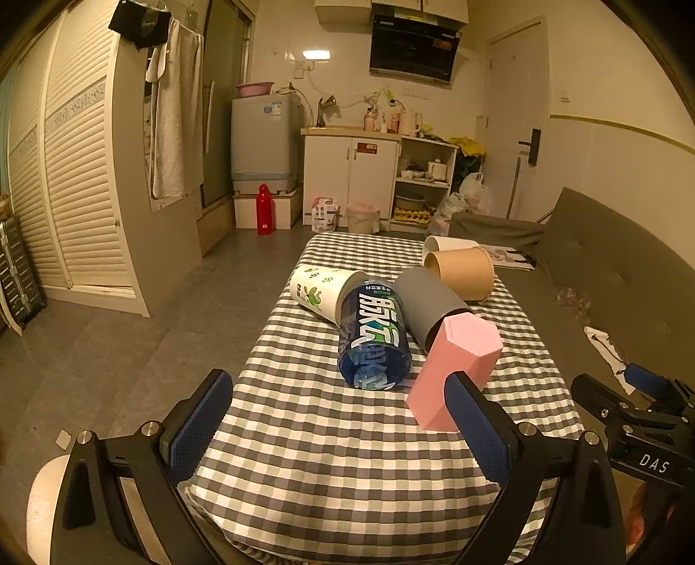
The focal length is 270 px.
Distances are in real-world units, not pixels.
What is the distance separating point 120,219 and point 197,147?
67.0cm

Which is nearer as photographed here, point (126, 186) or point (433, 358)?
point (433, 358)

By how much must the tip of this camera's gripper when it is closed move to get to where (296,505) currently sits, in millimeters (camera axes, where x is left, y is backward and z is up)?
(30, -16, -114)

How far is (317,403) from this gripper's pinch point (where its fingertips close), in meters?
0.117

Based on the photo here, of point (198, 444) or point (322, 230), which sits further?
point (322, 230)

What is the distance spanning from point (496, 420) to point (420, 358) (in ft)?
0.726

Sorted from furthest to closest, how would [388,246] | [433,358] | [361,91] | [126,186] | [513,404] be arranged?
[361,91] → [126,186] → [388,246] → [513,404] → [433,358]

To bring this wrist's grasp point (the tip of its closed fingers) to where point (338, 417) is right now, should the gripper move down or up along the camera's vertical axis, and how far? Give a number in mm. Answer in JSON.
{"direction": "down", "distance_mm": 71}

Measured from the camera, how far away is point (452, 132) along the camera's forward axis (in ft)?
6.376

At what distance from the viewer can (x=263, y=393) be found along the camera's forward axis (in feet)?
0.769

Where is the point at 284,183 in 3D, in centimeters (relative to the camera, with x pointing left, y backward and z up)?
(39.9, -185.3, 85.7)

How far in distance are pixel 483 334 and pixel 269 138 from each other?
77.65 inches

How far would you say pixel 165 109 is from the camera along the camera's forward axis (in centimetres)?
80.2

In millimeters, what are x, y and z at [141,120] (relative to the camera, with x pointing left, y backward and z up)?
(841, -718, 761)

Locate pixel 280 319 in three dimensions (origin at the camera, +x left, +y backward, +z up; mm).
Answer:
(72, -327, -27)

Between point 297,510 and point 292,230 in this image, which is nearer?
point 297,510

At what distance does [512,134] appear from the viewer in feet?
4.487

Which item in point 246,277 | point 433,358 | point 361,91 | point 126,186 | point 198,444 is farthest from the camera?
point 361,91

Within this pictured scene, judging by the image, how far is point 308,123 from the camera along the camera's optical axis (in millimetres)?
1999

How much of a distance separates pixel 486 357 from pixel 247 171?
2.065 meters

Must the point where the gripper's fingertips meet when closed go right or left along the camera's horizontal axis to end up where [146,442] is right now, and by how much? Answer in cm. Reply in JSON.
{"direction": "left", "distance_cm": 5.6}

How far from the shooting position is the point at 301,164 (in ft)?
6.444

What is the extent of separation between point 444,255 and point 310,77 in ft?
7.789

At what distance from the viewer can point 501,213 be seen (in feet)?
5.399

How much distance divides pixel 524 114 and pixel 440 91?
2.930ft

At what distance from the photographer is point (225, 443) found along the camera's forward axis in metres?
0.185

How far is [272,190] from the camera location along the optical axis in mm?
1883
